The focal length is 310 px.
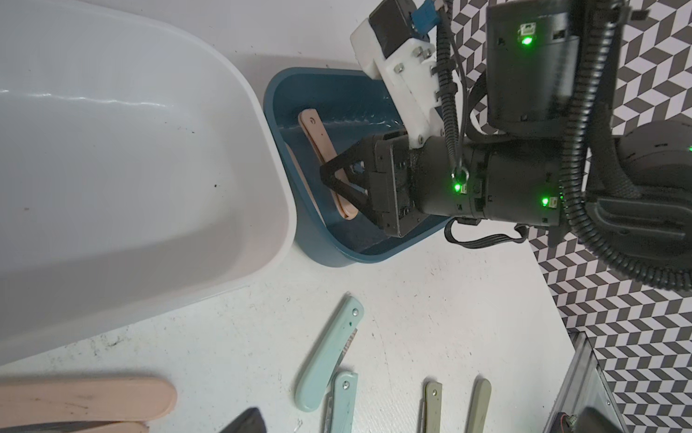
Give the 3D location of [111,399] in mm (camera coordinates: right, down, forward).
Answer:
(-131, 99, 202)

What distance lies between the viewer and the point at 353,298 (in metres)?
0.304

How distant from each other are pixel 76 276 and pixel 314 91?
0.720 feet

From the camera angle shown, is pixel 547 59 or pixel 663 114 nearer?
pixel 547 59

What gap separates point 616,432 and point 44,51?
334 mm

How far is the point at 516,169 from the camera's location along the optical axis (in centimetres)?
17.8

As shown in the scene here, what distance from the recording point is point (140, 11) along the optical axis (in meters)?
0.305

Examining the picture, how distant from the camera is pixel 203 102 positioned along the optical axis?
28.1cm

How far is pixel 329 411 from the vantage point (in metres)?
0.263

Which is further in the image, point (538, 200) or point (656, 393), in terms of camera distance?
point (656, 393)

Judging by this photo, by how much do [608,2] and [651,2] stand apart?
48.4cm

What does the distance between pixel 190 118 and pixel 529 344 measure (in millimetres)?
525

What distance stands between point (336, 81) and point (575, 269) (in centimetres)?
58.1

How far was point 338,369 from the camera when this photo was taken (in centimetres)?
28.2

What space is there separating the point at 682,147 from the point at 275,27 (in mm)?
384

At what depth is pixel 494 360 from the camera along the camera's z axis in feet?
1.304

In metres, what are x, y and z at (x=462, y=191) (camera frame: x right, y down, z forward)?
(0.082, -0.016, 0.207)

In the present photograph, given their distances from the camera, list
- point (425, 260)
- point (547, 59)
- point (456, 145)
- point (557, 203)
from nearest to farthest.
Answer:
point (547, 59), point (557, 203), point (456, 145), point (425, 260)

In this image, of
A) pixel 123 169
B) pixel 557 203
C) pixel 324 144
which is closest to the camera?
pixel 557 203

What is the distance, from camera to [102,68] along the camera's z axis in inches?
10.20

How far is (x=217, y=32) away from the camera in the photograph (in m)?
0.341

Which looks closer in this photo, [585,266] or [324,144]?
[324,144]

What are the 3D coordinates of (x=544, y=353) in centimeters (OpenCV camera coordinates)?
(33.9, 22.0, 46.9)
